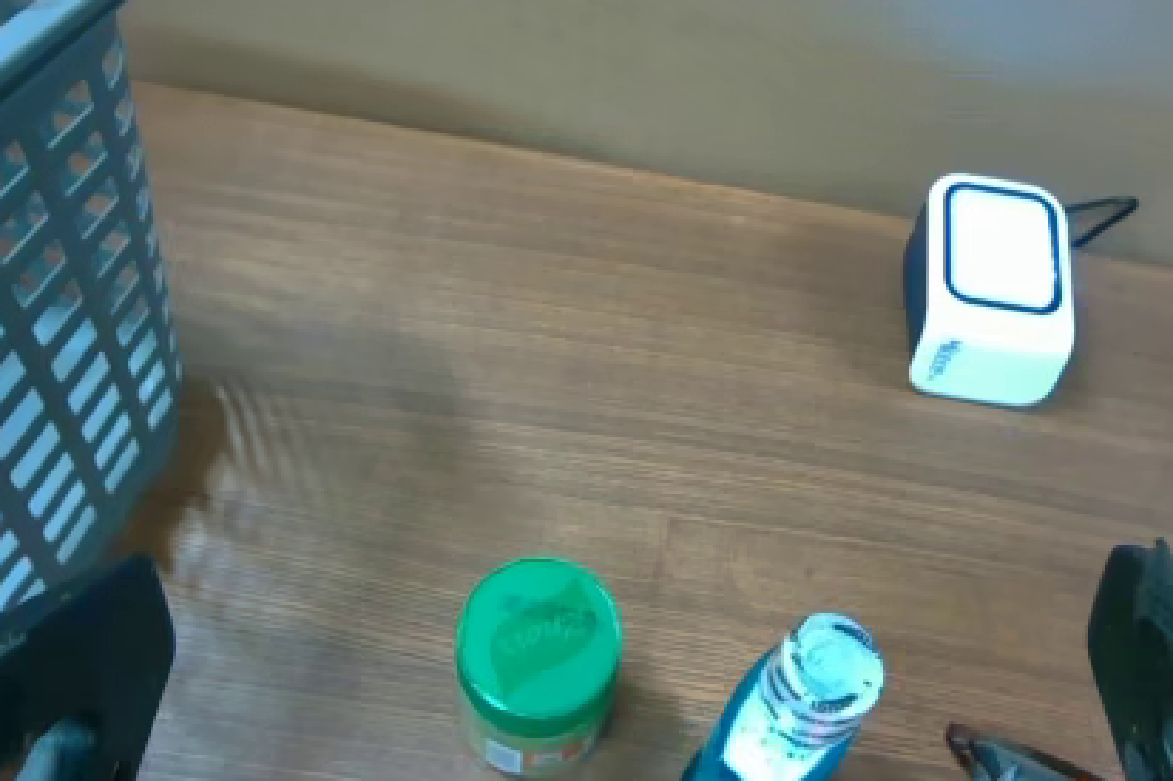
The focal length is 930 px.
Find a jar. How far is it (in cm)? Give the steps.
Pixel: (535, 634)
Endpoints: (455, 667), (620, 667)
Span in pixels = 620 - 455 = 165 px
Actual span ≈ 6.3 cm
Distance from the camera = focal length × actual span / span in pixels = 930 × 6.3 / 165 = 35.5 cm
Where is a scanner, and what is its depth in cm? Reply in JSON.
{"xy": [992, 293], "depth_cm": 54.9}
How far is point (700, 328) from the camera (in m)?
0.595
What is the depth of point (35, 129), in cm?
29.2
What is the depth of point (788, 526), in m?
0.503
